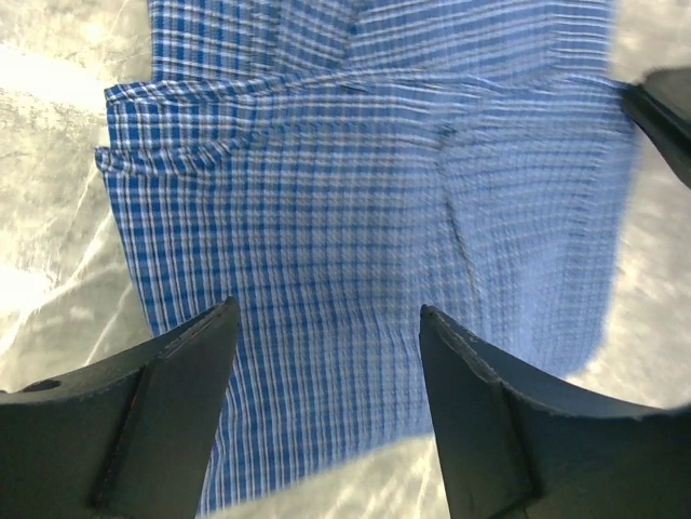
Question: is there a checked cloth here
Answer: yes

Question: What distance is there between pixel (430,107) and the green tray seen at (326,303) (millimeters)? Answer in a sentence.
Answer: There isn't a green tray in this view.

Question: Depth of pixel (36,79) from the viewer (millimeters)? Answer in a sentence.
Answer: The camera sees pixel (36,79) at a depth of 152 millimetres.

Question: camera to pixel (67,117) distance pls
(Unit: millimeters) Answer in a sentence.
Answer: The camera sees pixel (67,117) at a depth of 159 millimetres.

